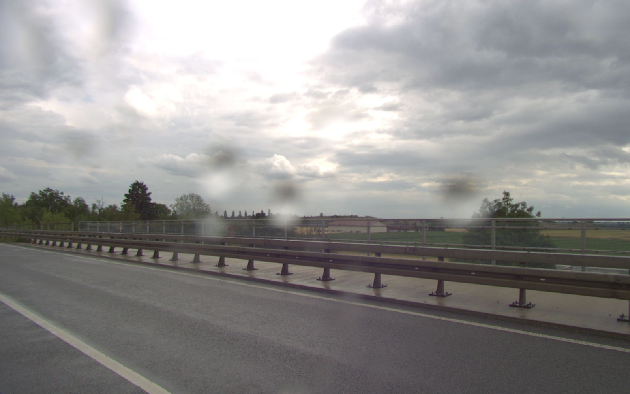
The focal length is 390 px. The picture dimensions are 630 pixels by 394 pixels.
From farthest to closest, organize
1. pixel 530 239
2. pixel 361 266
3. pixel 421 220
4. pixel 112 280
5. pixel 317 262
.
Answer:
pixel 530 239
pixel 421 220
pixel 112 280
pixel 317 262
pixel 361 266

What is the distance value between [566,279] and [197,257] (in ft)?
38.5

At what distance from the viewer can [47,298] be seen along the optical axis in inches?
292

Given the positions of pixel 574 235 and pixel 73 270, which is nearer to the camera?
pixel 574 235

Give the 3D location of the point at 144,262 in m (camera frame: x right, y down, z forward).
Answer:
(-5.77, 2.15, 13.30)

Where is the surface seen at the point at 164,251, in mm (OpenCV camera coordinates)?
(-4907, 1751, 12859)

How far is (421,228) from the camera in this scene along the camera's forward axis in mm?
10604

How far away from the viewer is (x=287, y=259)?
899cm

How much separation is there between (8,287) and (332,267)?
23.9ft

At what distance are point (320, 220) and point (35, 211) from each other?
3293 inches

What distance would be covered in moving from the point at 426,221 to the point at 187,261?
296 inches

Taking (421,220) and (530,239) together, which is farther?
(530,239)

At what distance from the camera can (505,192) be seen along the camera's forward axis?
119 ft

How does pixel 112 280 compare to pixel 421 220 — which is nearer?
pixel 112 280

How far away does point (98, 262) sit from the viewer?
14.0m

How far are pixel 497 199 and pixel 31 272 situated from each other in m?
35.8

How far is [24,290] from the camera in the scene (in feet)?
27.4

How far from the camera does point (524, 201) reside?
117 feet

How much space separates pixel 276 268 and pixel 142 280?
3.35m

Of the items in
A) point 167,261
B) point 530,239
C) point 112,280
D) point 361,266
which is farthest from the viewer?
point 530,239

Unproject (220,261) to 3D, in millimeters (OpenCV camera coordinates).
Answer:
(-2678, 1775, 11110)

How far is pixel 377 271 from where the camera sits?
24.2ft

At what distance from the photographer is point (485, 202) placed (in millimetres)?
35680
